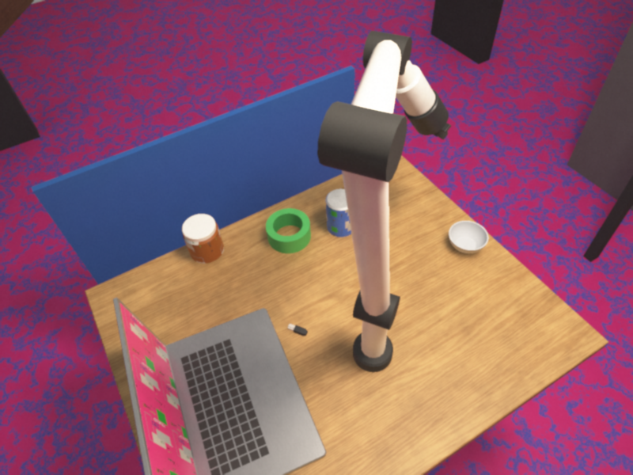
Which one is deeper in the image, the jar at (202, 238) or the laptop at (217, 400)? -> the jar
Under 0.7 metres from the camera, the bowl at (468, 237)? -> no
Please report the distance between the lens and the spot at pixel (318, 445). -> 0.920 metres
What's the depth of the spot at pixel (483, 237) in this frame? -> 1.207 metres
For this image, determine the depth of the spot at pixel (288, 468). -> 0.897 metres
